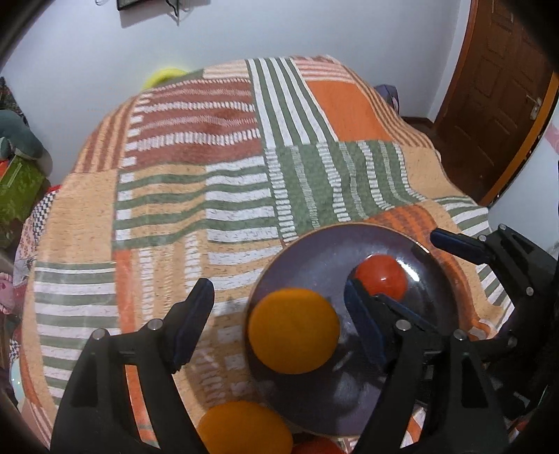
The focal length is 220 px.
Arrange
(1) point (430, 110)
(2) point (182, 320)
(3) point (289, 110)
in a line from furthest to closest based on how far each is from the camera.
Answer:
(1) point (430, 110) > (3) point (289, 110) > (2) point (182, 320)

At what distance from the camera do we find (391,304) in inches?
3.64

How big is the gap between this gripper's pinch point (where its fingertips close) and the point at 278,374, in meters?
0.080

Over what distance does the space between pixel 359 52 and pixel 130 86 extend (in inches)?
49.94

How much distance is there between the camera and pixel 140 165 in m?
0.220

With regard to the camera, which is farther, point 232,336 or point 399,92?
point 399,92

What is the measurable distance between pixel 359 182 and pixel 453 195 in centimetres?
19.0

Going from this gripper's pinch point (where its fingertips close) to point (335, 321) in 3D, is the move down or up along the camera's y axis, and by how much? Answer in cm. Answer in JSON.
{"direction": "down", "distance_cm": 3.0}

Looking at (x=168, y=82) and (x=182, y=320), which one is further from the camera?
(x=168, y=82)

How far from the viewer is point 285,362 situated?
0.119 metres

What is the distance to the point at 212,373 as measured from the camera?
5.30 inches

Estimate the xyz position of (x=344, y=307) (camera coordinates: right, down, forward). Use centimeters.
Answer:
(5.4, 6.9, 16.8)

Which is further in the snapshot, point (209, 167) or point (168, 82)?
point (168, 82)

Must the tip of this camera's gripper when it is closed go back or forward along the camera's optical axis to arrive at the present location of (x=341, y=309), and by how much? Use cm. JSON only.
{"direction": "forward", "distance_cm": 3.7}

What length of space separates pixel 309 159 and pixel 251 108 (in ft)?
0.441

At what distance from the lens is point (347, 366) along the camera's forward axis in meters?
0.141

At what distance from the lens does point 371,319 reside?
0.258ft

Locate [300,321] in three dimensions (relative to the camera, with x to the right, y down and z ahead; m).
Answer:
(0.013, 0.060, 0.126)

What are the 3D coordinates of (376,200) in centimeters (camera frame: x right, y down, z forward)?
(13.0, -3.4, 26.8)

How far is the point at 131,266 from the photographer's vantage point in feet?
0.609

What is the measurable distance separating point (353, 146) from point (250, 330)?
266 mm

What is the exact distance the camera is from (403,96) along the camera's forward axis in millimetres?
1273

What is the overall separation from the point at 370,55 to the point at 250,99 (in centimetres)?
121.8

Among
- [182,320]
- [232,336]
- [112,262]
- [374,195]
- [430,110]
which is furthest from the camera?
[430,110]

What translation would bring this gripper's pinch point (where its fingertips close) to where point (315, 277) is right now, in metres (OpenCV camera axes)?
(0.030, 0.009, 0.046)

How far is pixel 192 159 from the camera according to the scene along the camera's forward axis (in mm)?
247

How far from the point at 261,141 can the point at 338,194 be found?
0.404ft
